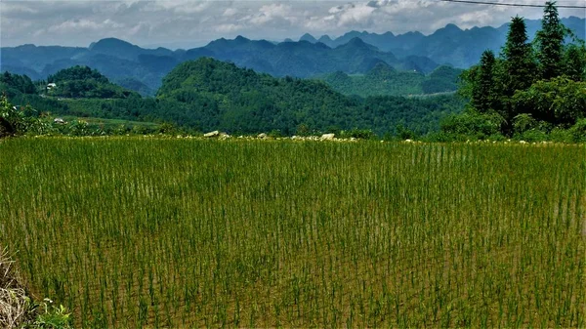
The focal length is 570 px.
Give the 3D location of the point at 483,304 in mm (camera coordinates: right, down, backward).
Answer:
(1769, 1294, -5266)

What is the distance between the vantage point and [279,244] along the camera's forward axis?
275 inches

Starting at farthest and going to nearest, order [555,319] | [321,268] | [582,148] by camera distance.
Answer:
[582,148]
[321,268]
[555,319]

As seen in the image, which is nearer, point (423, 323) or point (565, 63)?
point (423, 323)

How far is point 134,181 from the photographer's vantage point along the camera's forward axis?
10.3 meters

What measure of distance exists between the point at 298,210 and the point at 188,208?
5.46ft

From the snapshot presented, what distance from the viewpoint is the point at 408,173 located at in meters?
10.3

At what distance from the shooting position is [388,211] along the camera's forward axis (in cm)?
817

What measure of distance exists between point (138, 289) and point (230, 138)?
999 cm

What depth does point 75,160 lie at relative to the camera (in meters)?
12.0

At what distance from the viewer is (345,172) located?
35.0 ft

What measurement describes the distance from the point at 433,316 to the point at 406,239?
2.06 metres

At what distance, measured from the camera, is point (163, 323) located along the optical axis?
509 cm

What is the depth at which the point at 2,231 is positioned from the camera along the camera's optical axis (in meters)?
7.66

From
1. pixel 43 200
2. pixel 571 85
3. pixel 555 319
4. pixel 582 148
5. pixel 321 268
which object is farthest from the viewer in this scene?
pixel 571 85

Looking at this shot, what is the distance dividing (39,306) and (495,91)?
24.6 metres

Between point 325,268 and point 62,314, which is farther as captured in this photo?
point 325,268

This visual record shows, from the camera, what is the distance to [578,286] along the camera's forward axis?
18.3 feet

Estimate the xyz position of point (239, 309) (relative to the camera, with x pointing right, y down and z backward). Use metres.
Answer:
(-0.50, 1.36, -5.30)

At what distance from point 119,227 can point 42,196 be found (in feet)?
7.76

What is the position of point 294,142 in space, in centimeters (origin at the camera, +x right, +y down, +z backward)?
(4, -54, -1366)

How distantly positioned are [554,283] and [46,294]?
5043mm

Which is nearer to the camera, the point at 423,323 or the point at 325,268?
the point at 423,323
